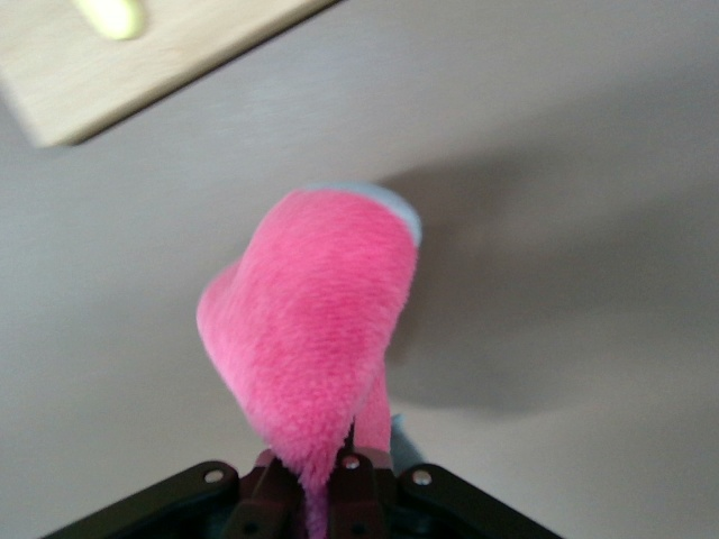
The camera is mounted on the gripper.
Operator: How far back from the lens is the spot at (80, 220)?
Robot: ~11.0 inches
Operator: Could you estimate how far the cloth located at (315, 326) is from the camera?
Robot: ~4.8 inches
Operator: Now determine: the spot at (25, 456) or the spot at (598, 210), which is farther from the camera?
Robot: the spot at (25, 456)
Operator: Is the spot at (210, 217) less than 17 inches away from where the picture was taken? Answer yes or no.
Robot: yes
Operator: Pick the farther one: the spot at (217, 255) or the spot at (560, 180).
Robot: the spot at (217, 255)
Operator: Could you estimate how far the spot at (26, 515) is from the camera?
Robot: ~15.3 inches
